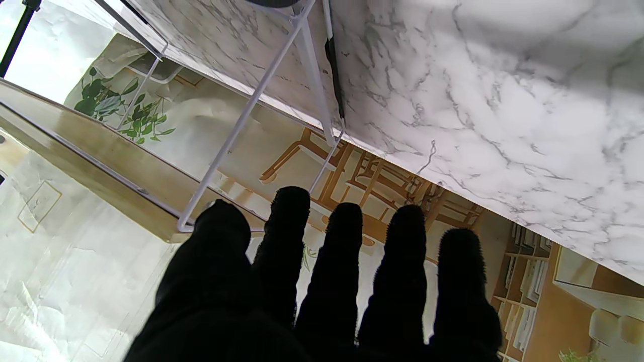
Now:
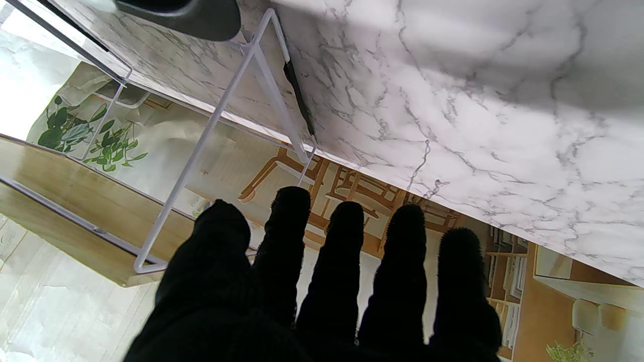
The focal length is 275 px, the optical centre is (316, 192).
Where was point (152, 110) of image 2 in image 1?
[182, 87]
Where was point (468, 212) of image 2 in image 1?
[494, 208]
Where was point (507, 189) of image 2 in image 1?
[541, 184]
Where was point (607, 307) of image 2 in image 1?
[627, 320]
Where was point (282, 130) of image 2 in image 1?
[310, 112]
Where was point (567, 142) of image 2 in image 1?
[616, 135]
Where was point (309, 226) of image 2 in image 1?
[327, 212]
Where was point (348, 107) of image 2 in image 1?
[385, 90]
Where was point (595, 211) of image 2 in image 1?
[634, 213]
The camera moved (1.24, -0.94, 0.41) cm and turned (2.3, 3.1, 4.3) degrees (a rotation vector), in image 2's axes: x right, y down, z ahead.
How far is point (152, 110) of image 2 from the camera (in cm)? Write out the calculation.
Same point in image 1: (182, 87)
Lens distortion: small
Without the rotation = (182, 87) rotated by (-2.3, -3.1, -4.3) degrees = (158, 108)
Parallax in x = 158 - 152 = 6 px, too small to triangulate
Depth ≈ 79.1 cm
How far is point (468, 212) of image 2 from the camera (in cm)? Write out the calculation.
Same point in image 1: (494, 208)
Lens distortion: small
Without the rotation = (494, 208) rotated by (-2.3, -3.1, -4.3) degrees = (475, 206)
Parallax in x = 475 - 468 = 7 px, too small to triangulate
Depth ≈ 40.1 cm
